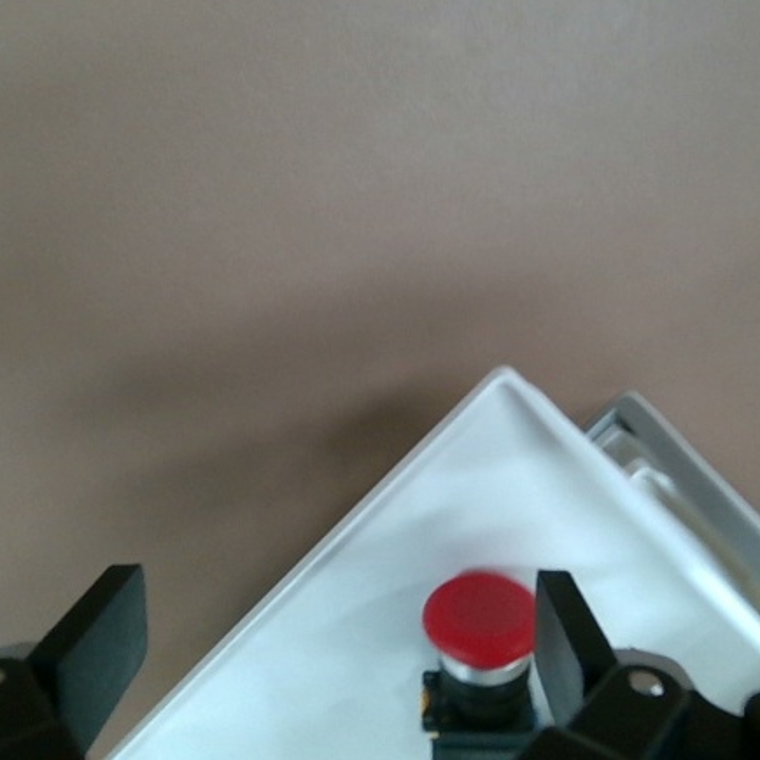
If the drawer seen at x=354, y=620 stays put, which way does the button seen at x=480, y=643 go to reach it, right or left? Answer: left
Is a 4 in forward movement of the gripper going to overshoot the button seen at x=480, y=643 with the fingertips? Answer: yes
